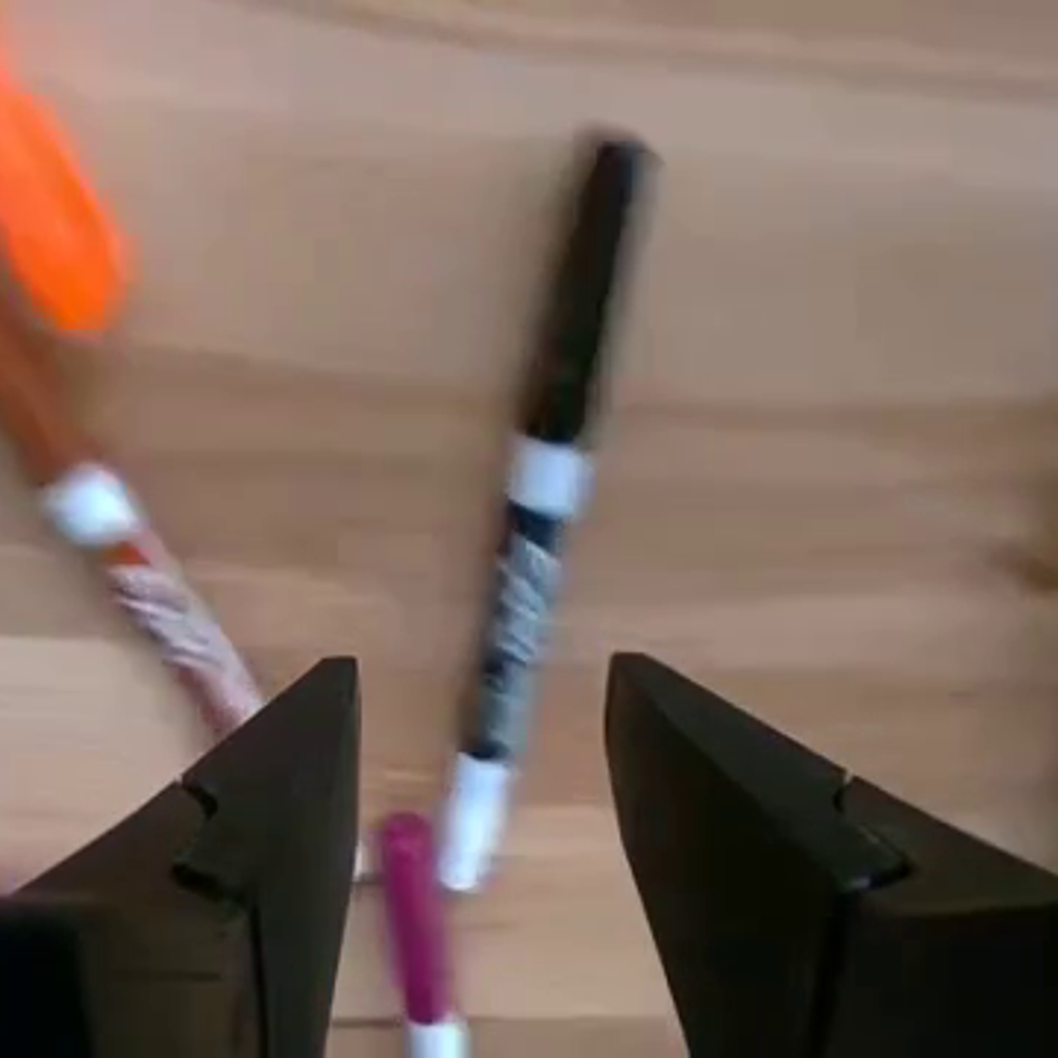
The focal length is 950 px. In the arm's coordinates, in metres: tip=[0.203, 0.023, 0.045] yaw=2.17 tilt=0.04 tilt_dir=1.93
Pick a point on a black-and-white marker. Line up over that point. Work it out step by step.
Black-and-white marker: pixel (533, 515)
Spot straight below the gripper: (452, 506)
Error right in the picture ≈ 0.014 m
Error up in the picture ≈ 0.000 m
Picture right, in the arm's axes = (cos(yaw), sin(yaw)) = (cos(2.17), sin(2.17)) = (-0.564, 0.826)
Picture up, in the arm's axes = (-sin(yaw), cos(yaw)) = (-0.826, -0.564)
Move = error right * picture right + error up * picture up = 0.014 * (-0.564, 0.826) + 0.000 * (-0.826, -0.564) = (-0.008, 0.012) m
Goal = tip + move = (0.203, 0.023) + (-0.008, 0.012) = (0.195, 0.035) m
Distance to move = sqrt((-0.008)^2 + 0.012^2) = 0.014 m
Lined up before moving (within 0.02 m)? 0.014 < 0.02, so yes
